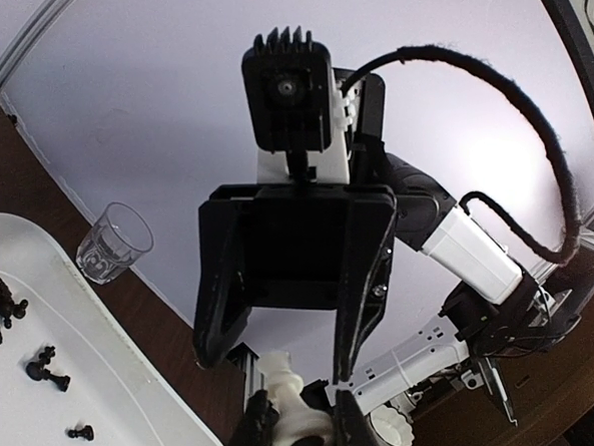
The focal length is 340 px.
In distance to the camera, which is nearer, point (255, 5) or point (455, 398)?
point (255, 5)

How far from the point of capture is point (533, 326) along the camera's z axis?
0.388 meters

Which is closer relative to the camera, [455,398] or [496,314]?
[496,314]

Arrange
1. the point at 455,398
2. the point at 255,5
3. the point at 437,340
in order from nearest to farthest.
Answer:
the point at 437,340, the point at 255,5, the point at 455,398

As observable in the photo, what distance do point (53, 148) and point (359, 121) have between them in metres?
0.536

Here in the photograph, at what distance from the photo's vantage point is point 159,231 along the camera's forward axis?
53.8cm

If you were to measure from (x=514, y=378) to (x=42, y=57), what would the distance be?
3154 mm

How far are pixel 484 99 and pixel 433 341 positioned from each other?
1.374 ft

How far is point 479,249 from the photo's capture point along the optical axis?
303 millimetres

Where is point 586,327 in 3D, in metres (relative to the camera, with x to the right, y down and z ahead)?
(2.283, 0.803, 1.892)

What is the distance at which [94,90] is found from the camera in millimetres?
464

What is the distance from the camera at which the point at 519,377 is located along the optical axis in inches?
82.12

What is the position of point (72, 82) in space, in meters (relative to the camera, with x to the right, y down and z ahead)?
(-0.381, -0.241, 0.454)

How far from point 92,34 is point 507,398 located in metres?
1.059

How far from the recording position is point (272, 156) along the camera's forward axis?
0.576 feet

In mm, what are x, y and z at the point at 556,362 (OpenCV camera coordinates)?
(2006, 1061, 1919)

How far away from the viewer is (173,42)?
0.461 m

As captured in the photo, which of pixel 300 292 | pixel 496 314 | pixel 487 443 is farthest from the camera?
pixel 487 443

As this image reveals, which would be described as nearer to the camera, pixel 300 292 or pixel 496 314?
pixel 300 292

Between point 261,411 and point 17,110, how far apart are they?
67.5 cm

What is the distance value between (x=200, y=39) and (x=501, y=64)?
1.729ft

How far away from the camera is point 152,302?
0.490 metres

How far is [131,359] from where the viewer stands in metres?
0.279
